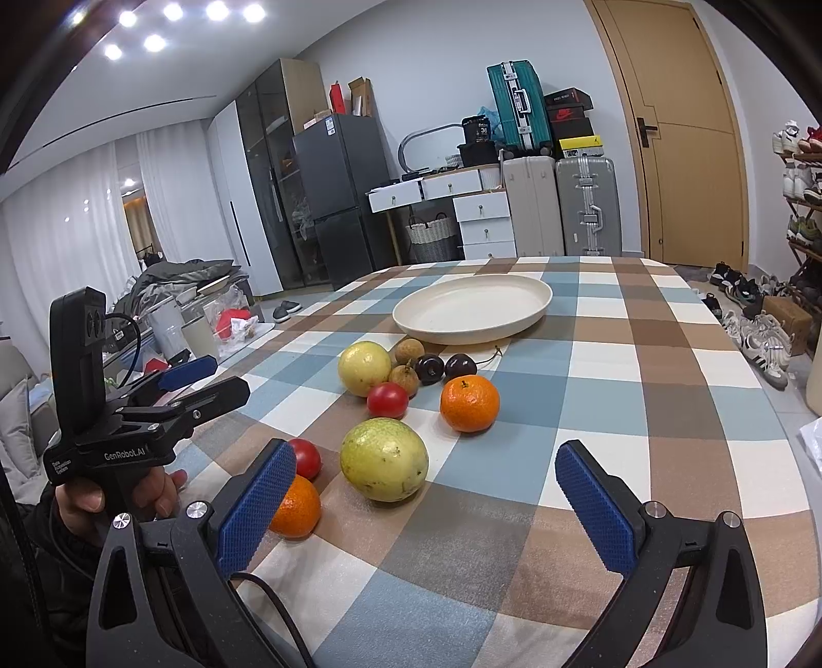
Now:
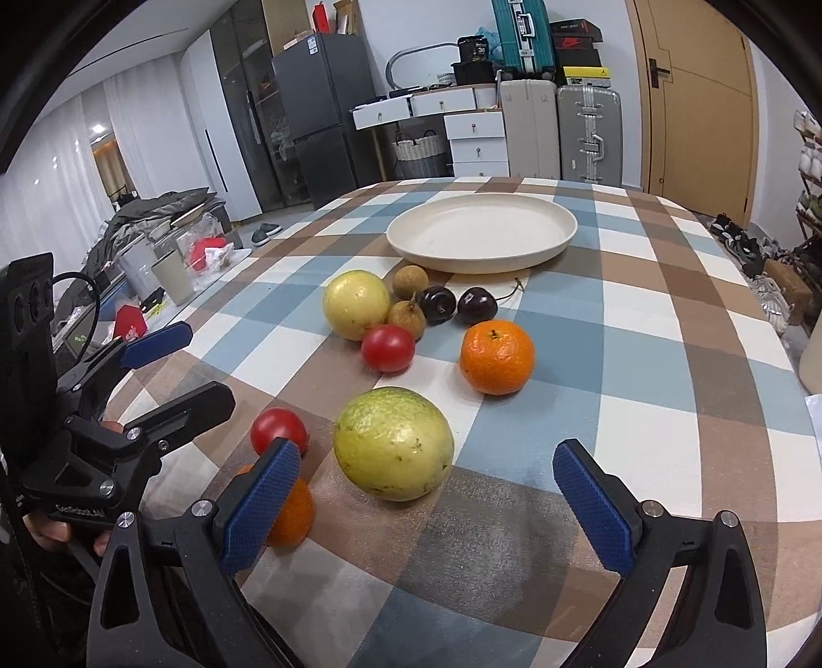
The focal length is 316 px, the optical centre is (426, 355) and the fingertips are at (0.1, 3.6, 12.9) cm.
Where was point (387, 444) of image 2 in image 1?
[375, 449]
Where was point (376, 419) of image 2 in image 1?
[370, 433]
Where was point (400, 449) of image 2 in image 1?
[384, 453]
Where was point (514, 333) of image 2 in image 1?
[480, 383]
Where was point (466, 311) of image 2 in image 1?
[452, 373]
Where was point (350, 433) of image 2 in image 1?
[351, 444]
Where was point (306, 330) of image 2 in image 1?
[324, 389]
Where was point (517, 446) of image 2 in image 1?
[483, 468]
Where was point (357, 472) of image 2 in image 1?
[355, 473]
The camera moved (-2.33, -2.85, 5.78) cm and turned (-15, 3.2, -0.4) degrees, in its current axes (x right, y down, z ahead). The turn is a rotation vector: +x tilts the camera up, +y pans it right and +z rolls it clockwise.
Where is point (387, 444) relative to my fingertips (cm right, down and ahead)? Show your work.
In image 1: (375, 449)
Lens distortion: small
Without the rotation = (375, 449) rotated by (15, -3.2, 0.4) degrees = (359, 364)
Parallax in y = 364 - 444 = -80 px
Pixels from centre = 364 - 355 = 9 px
Depth = (focal length × move down - pixels from centre × move ahead) / parallax = (316 × (-2.85) - 9 × 5.78) / (-80) = (-900.6 - 52.02) / (-80) = -952.62 / (-80) = 11.9 cm
Right of the camera ≈ -1.5 cm
Down from the camera ≈ 3.5 cm
From the fingertips = (right, down, depth) - fingertips = (-1.5, 3.5, 11.9) - (0.1, 3.6, 12.9) = (-1.6, -0.1, -1.0) cm
Between the fingers? yes
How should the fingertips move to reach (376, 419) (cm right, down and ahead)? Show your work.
In image 1: (370, 433)
Lens distortion: small
Without the rotation = (370, 433) rotated by (15, -3.2, 0.4) degrees = (353, 349)
Parallax in y = 349 - 419 = -70 px
Pixels from centre = 349 - 355 = -6 px
Depth = (focal length × move down - pixels from centre × move ahead) / parallax = (316 × (-2.85) - (-6) × 5.78) / (-70) = (-900.6 - (-34.68)) / (-70) = -865.92 / (-70) = 12.4 cm
Right of the camera = (x - centre x) × depth / focal length = (376 - 426) × 12.4 / 316 = -2.0 cm
Down from the camera = (y - centre y) × depth / focal length = (419 - 355) × 12.4 / 316 = 2.5 cm
From the fingertips = (right, down, depth) - fingertips = (-2.0, 2.5, 12.4) - (0.1, 3.6, 12.9) = (-2.1, -1.1, -0.5) cm
Between the fingers? maybe
